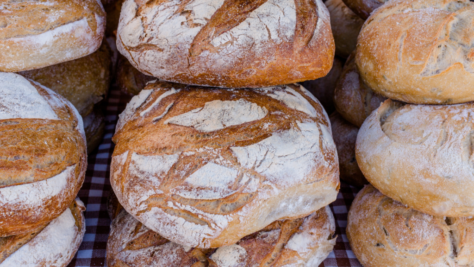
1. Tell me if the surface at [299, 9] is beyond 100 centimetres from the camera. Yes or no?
No.
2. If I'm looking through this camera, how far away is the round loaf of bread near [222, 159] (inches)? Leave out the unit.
19.5
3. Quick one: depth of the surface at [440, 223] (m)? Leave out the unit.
0.541
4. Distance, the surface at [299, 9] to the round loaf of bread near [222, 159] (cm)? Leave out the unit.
20.5
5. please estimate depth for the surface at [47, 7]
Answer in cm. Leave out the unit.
55.3
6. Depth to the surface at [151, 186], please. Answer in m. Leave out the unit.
0.499
